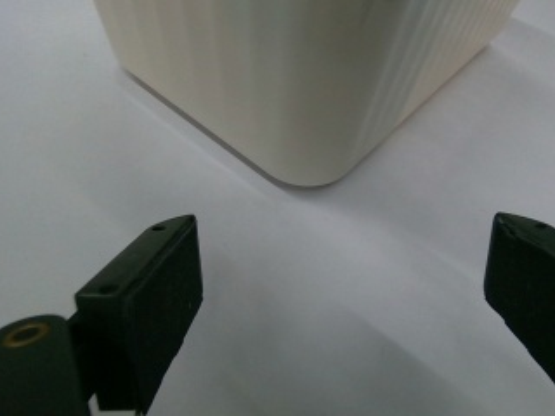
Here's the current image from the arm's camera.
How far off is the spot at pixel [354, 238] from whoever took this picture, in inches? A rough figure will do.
6 in
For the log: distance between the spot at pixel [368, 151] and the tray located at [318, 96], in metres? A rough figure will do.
0.06 m
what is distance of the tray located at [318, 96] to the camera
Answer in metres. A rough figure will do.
0.11 m
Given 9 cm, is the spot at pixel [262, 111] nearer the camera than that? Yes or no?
No
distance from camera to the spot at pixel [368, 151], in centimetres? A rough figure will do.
16 cm
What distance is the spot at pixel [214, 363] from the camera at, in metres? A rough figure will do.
0.12 m
